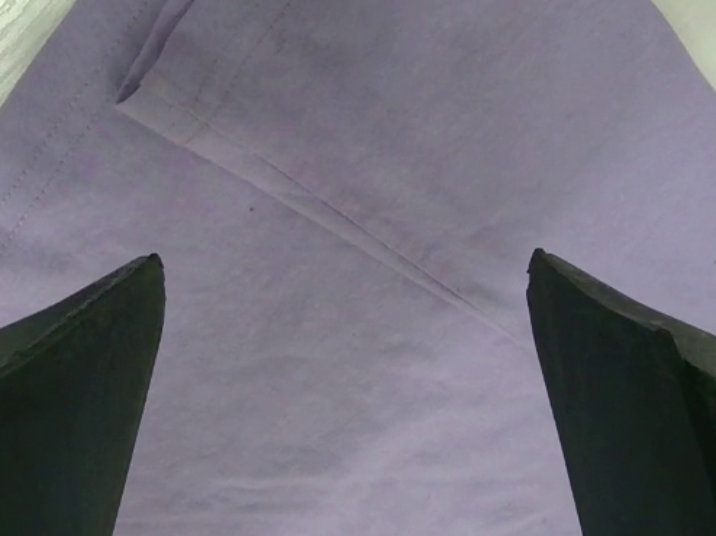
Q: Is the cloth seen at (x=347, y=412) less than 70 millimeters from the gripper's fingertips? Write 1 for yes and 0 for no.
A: 0
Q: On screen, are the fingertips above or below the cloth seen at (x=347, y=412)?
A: above
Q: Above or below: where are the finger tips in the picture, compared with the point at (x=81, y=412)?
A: above
